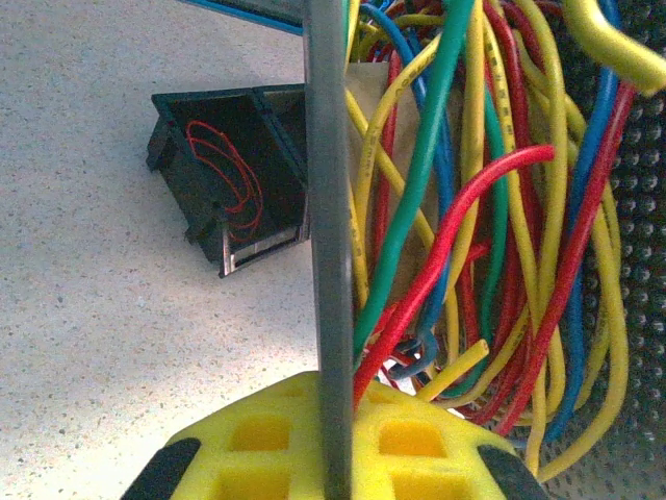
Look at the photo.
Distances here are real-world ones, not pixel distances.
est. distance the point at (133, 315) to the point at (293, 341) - 16.8 cm
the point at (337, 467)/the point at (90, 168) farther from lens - the point at (90, 168)
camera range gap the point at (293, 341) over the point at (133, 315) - 8.5 cm
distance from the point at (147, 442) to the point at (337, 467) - 34.7 cm
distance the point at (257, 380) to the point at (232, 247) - 13.8 cm
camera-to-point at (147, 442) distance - 33.6 cm
